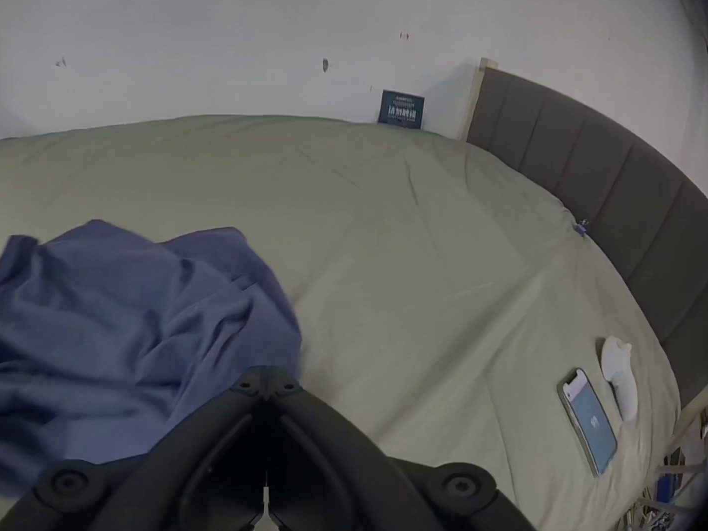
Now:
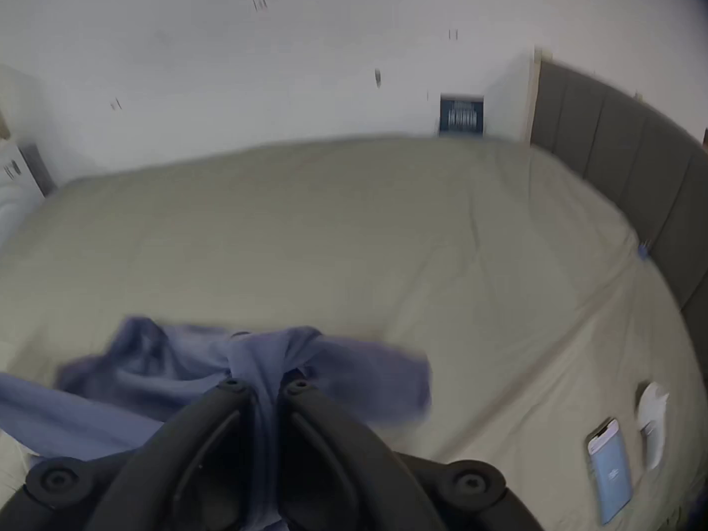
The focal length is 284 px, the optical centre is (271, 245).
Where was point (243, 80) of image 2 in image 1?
[191, 51]
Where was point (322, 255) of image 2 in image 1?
[255, 203]
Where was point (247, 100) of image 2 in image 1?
[192, 71]
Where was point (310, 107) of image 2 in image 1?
[253, 85]
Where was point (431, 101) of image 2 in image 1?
[373, 94]
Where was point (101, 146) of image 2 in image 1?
[37, 106]
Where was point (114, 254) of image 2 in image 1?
[33, 200]
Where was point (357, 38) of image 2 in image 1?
[311, 25]
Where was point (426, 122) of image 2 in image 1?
[366, 112]
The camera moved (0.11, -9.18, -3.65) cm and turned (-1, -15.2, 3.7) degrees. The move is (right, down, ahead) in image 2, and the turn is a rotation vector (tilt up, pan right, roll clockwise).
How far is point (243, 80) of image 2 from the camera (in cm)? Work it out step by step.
In image 1: (191, 51)
Lens distortion: too large to triangulate
Depth ≈ 83.6 cm
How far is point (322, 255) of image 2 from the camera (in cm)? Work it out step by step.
In image 1: (255, 203)
Lens distortion: small
With the camera's turn undone = (255, 203) rotated by (1, 15.2, -3.7) degrees = (328, 196)
Shift in y = 196 - 255 = -59 px
Pixels from centre = 196 - 245 = -49 px
Depth = (focal length · move down - pixels from centre · move ahead) / shift = (284 · (-9.18) - (-49) · (-3.65)) / (-59) = (-2607.12 - 178.85) / (-59) = -2785.97 / (-59) = 47.2 cm
